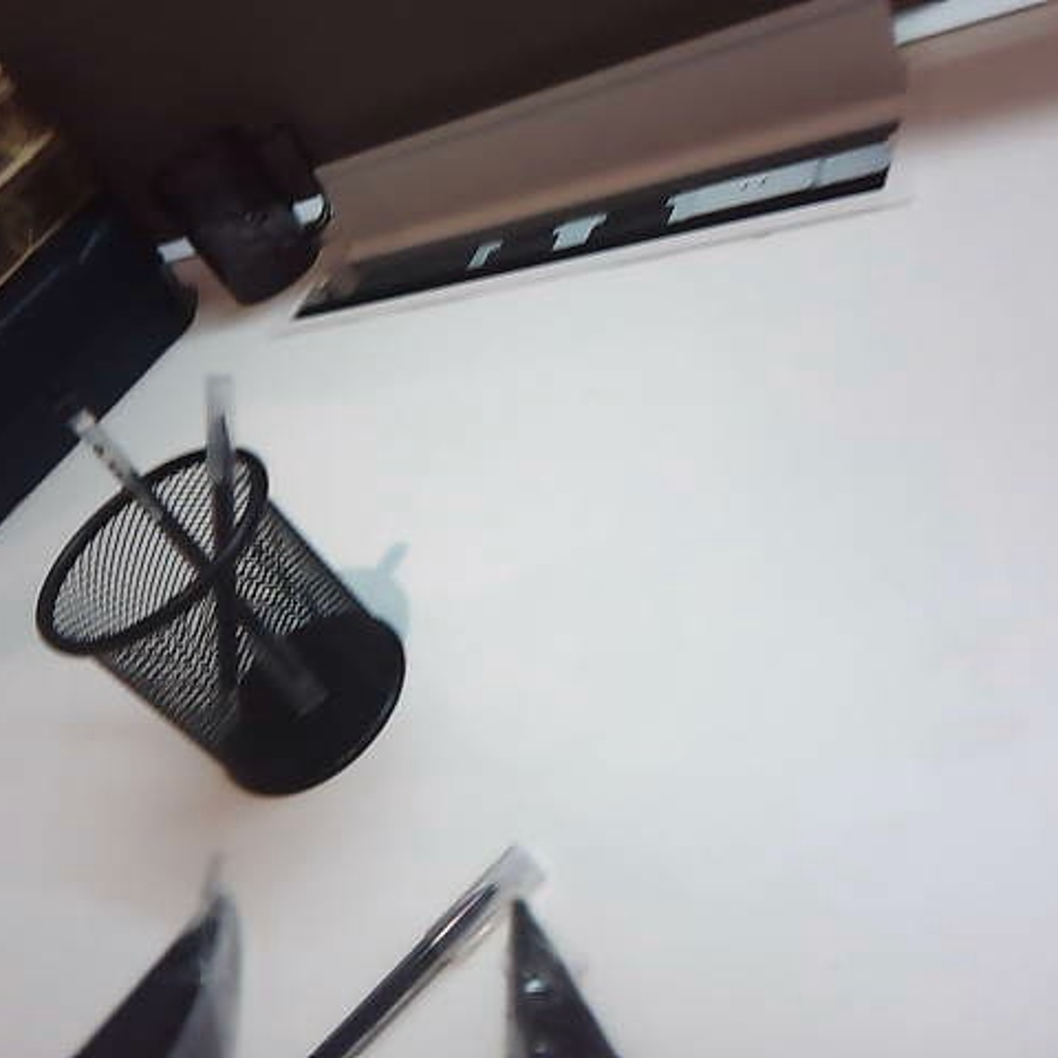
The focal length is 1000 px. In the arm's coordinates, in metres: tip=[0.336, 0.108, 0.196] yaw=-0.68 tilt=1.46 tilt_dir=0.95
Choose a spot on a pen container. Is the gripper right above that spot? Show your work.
Pen container: at (170, 605)
Where the gripper would land: below the picture
Error right in the picture ≈ -0.124 m
Error up in the picture ≈ 0.165 m
Picture right, in the arm's axes = (cos(yaw), sin(yaw)) = (cos(-0.68), sin(-0.68)) = (0.778, -0.629)
Picture up, in the arm's axes = (-sin(yaw), cos(yaw)) = (0.629, 0.778)
Move = error right × picture right + error up × picture up = -0.124 × (0.778, -0.629) + 0.165 × (0.629, 0.778) = (0.007, 0.206) m
Goal = tip + move = (0.336, 0.108) + (0.007, 0.206) = (0.343, 0.314) m
Length of the move = √(0.007² + 0.206²) = 0.206 m
Lined up (within 0.02 m)? 0.206 ≥ 0.02, so no
